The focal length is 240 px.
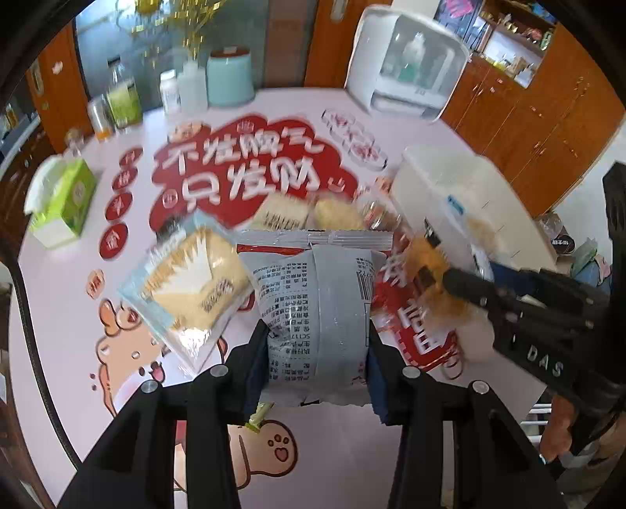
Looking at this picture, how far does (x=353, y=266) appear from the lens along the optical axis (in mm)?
114

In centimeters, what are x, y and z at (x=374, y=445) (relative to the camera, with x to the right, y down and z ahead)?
(6.8, 19.5, 20.1)

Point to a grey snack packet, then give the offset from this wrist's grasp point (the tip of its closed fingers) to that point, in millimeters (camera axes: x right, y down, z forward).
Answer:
(317, 298), offset (3, -21, -31)

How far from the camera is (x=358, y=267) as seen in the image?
11.5 cm

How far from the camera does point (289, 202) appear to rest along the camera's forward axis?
0.308m

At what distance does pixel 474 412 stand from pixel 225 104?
0.605 m

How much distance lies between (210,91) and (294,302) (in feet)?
1.782

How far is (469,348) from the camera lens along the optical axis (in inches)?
9.78

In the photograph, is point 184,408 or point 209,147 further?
point 209,147

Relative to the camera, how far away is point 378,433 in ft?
0.683

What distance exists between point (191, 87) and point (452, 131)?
2.378ft

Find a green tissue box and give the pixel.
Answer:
(63, 200)

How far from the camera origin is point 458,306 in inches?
5.59

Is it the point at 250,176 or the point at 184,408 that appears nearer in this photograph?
the point at 184,408

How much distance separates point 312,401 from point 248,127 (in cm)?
46.7

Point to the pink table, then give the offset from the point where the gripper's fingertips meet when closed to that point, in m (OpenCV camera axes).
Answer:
(333, 450), offset (0.023, 0.157, 0.064)

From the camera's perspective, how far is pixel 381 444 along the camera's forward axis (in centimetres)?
20.2

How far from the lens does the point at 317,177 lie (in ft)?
1.183

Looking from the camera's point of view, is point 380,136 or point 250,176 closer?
point 250,176

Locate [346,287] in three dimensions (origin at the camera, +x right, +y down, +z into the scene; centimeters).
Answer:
(1.5, 1.0, 10.5)
